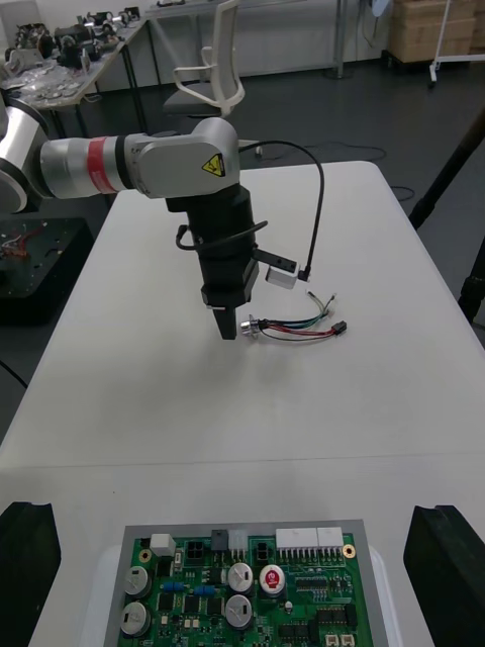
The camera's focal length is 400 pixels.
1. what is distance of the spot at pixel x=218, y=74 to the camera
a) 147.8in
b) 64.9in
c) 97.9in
c) 97.9in
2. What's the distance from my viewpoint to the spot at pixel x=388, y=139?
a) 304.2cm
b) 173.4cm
a) 304.2cm
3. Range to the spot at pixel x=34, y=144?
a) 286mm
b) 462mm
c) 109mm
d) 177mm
b) 462mm
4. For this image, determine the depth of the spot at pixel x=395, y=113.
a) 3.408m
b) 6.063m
a) 3.408m
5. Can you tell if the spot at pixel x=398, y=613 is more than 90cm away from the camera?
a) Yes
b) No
b) No
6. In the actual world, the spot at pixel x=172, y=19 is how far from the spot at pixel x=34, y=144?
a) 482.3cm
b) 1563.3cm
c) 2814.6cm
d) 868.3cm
a) 482.3cm
